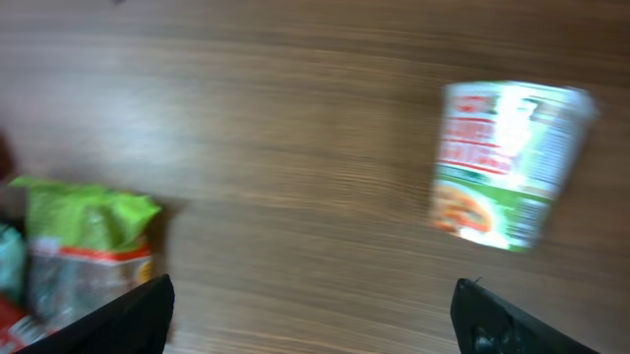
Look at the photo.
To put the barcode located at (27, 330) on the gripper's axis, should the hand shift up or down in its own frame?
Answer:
down
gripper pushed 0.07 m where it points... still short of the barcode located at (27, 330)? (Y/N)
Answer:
Y
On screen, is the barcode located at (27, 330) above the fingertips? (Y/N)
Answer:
N
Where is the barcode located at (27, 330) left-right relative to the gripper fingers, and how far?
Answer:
left: 0.249 m
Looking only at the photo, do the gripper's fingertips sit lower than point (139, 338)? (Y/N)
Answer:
N
